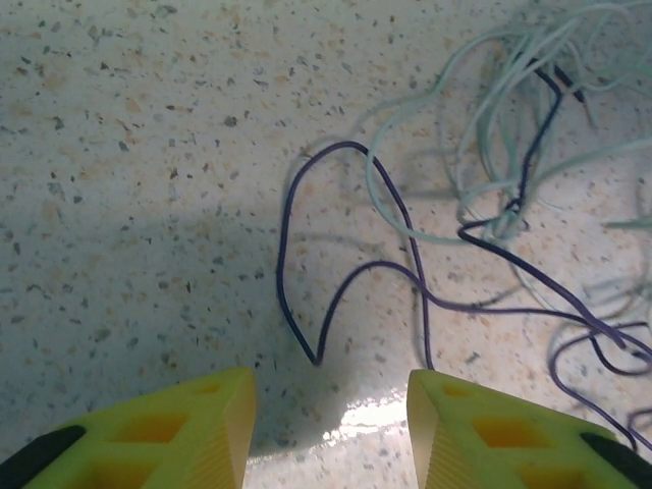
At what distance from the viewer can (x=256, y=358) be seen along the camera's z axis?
117 mm

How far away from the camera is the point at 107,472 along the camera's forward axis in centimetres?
5.9

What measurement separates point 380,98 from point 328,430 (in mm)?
107

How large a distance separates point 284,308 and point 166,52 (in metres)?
0.082

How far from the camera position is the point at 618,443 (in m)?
0.061

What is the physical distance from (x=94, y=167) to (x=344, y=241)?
74mm

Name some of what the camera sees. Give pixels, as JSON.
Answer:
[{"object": "looped dark purple wire", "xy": [280, 270]}]

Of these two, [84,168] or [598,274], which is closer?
[84,168]

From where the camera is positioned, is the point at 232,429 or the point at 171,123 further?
the point at 171,123

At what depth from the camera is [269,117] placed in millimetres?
121

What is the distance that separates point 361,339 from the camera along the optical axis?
4.91 inches

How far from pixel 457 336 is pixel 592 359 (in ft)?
0.191

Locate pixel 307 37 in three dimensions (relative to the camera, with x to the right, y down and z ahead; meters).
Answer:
(-0.006, -0.065, 0.125)

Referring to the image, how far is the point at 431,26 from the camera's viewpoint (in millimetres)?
136

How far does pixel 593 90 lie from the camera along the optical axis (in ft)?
0.502

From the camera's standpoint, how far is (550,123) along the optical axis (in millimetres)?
147

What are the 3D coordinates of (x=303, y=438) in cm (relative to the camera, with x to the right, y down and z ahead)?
(-0.7, 5.9, 11.9)

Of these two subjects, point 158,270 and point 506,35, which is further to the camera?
point 506,35
